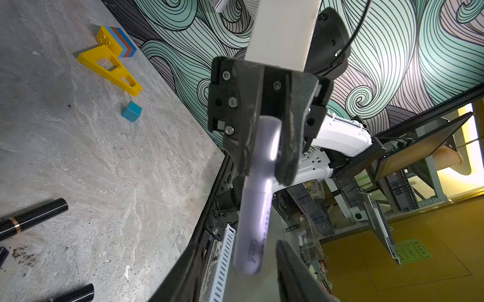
If the light blue block located at (131, 113) had been mistakenly moved to exactly where the pale lavender tube located at (252, 228) is, which way would it need to go back in the image, right or left? left
If this photo were converted to a disparity image with closer points shown lighter, which would be lighter, the pale lavender tube located at (252, 228) or the light blue block located at (131, 113)? the pale lavender tube
If this photo were rotated 90 degrees counterclockwise, would the pale lavender tube located at (252, 228) be above or below the light blue block located at (131, 113)? above
Pulled directly away from the camera, would the pale lavender tube located at (252, 228) lead the way ahead of the light blue block located at (131, 113)? no
